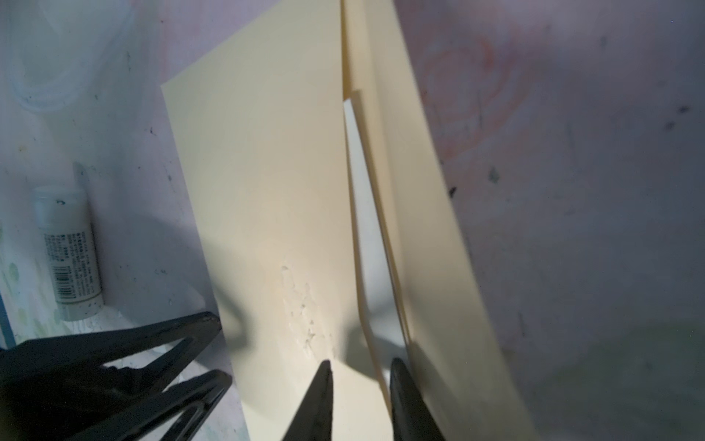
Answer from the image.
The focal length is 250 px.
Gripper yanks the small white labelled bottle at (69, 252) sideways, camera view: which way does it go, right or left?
right
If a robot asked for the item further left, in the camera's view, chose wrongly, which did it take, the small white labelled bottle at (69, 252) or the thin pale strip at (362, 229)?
the thin pale strip
